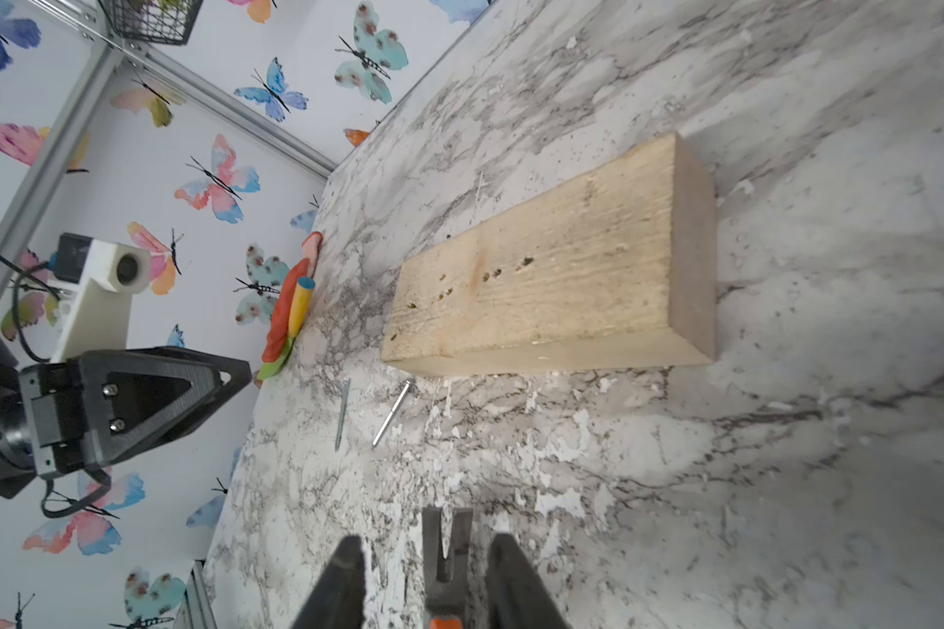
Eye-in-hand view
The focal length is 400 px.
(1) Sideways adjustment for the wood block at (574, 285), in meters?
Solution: right: 0.068
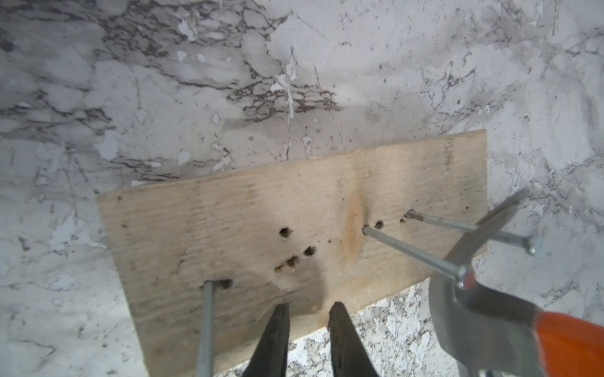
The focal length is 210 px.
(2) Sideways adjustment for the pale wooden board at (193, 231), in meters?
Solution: left: 0.040
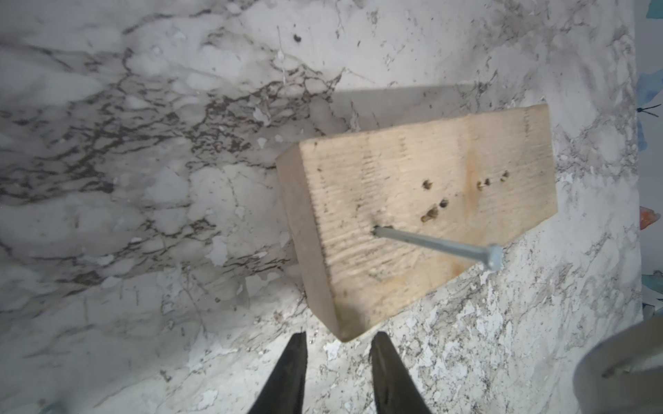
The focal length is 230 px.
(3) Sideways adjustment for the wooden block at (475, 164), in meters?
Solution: right: 0.079
